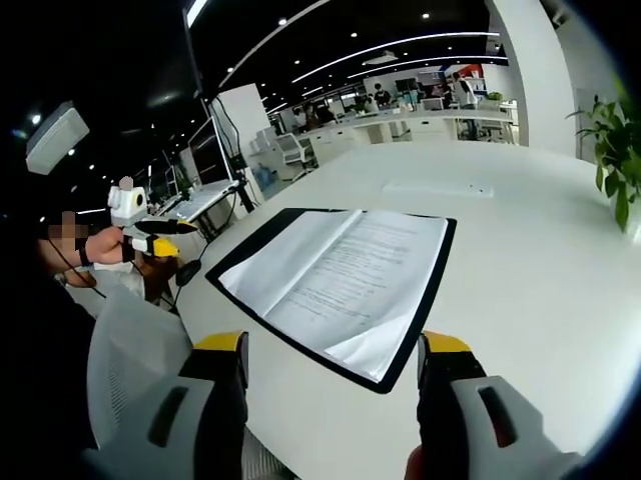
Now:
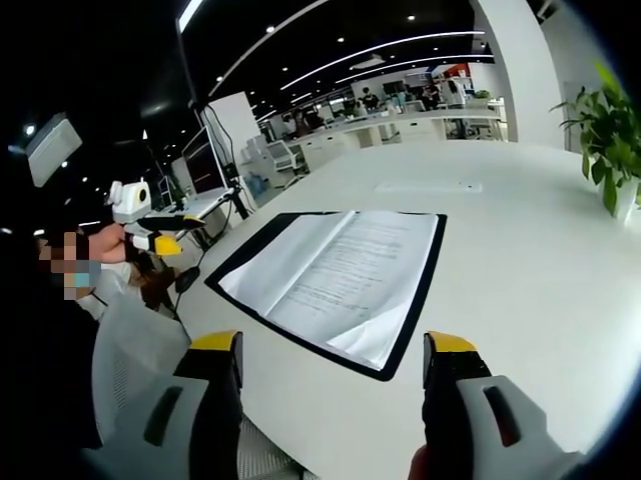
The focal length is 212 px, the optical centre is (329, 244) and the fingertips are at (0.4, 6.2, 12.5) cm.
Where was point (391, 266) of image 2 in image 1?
[396, 272]
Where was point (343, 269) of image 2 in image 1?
[346, 272]
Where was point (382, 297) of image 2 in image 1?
[385, 304]
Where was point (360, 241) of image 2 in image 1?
[365, 243]
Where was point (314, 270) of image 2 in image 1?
[317, 271]
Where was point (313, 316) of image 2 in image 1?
[313, 321]
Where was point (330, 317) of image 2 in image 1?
[330, 323]
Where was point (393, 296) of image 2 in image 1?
[396, 304]
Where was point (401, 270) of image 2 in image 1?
[406, 276]
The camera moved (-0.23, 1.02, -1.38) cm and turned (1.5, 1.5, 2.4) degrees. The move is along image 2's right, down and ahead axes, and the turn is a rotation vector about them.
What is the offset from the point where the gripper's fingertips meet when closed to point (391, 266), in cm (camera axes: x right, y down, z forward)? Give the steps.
Same point in image 1: (396, 272)
Lens distortion: small
Without the rotation = (396, 272) rotated by (-1.5, -1.5, -2.4) degrees = (391, 275)
Parallax in y = 275 - 266 = 9 px, too small to triangulate
Estimated depth ≈ 29.8 cm
Right of the camera ≈ 9.0 cm
Down from the camera ≈ 3.2 cm
From the fingertips = (right, down, depth) - fingertips = (9.0, 3.2, 29.8) - (0.4, 6.2, 12.5) = (8.6, -3.0, 17.3) cm
Would closing now pinch that exact spot? no
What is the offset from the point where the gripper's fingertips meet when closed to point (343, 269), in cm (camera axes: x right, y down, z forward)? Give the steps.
Same point in image 1: (346, 272)
Lens distortion: small
Without the rotation = (346, 272) rotated by (-1.5, -1.5, -2.4) degrees = (342, 277)
Parallax in y = 277 - 269 = 8 px, too small to triangulate
Estimated depth ≈ 32.4 cm
Right of the camera = (x - centre x) · depth / focal length = (343 - 329) · 32.4 / 212 = 2.1 cm
Down from the camera = (y - centre y) · depth / focal length = (269 - 244) · 32.4 / 212 = 3.8 cm
From the fingertips = (right, down, depth) - fingertips = (2.1, 3.8, 32.4) - (0.4, 6.2, 12.5) = (1.7, -2.4, 19.9) cm
Would closing now pinch that exact spot? no
